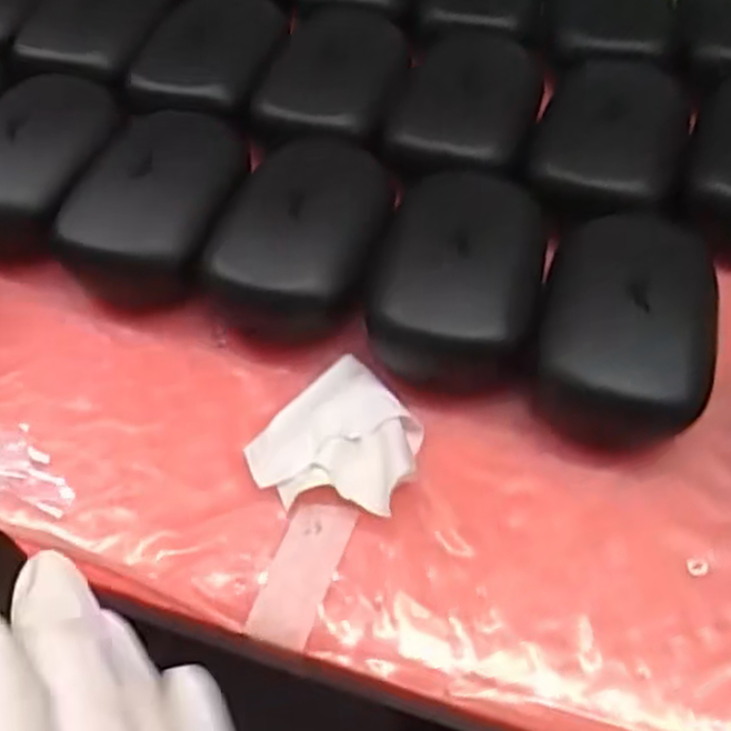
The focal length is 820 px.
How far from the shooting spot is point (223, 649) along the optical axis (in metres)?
0.255

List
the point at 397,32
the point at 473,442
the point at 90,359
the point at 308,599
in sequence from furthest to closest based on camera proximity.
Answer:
the point at 397,32 → the point at 90,359 → the point at 473,442 → the point at 308,599

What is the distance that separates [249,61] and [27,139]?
9.8 cm

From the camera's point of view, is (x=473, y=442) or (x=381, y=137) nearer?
(x=473, y=442)

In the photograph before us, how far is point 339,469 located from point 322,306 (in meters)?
0.060

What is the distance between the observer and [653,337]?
25.8cm

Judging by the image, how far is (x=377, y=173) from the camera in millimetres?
315

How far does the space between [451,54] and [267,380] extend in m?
0.168

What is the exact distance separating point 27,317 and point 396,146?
0.521ft

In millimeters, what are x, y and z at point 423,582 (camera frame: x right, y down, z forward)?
(18, 66, 249)

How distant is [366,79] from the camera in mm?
349

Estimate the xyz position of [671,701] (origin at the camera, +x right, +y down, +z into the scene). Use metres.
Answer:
(0.086, 0.094, 0.225)

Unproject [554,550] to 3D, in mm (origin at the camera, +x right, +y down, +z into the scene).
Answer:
(59, 58, 252)

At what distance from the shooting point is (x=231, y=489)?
273 millimetres

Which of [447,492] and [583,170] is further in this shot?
[583,170]

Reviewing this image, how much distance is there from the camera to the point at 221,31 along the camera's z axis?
367 millimetres

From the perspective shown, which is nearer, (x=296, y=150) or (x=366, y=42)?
(x=296, y=150)

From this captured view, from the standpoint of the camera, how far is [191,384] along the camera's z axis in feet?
0.974

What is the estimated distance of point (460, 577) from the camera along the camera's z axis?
0.818 feet

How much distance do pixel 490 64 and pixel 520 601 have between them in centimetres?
22.9

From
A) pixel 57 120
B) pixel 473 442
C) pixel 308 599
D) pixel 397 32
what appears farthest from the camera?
pixel 397 32

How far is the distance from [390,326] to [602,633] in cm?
11.8

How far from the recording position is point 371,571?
254mm
